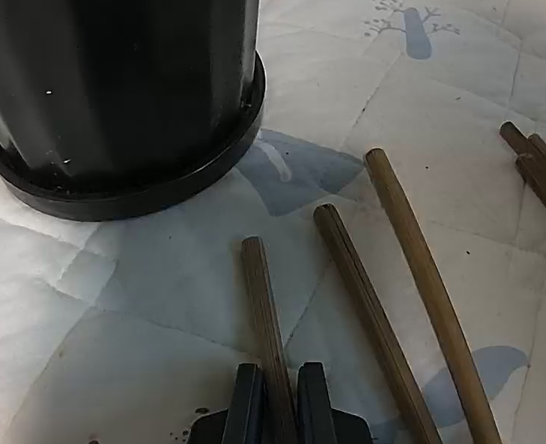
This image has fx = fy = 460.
How far does the camera sit from the spot at (x=228, y=106)?
A) 14.8cm
B) 8.2cm
C) 48.6cm
D) 26.9cm
-> A)
Which one is deeper in the image, the spot at (x=475, y=153) or the spot at (x=237, y=77)?
A) the spot at (x=237, y=77)
B) the spot at (x=475, y=153)
-> B)
Camera-to-spot at (x=469, y=208) range?
A) 16.3cm
B) 7.5cm
C) 3.4cm
-> A)
Tell me the distance between the camera and the spot at (x=247, y=221).
A) 33.7cm
B) 15.3cm
-> B)
Quick check: how far is the spot at (x=523, y=368) from the spot at (x=228, y=106)?
A) 7.9cm
B) 13.0cm
C) 21.4cm
D) 4.8cm
-> B)
What is the depth value of the spot at (x=523, y=368)?
A) 6.0cm
B) 13.0cm
-> B)
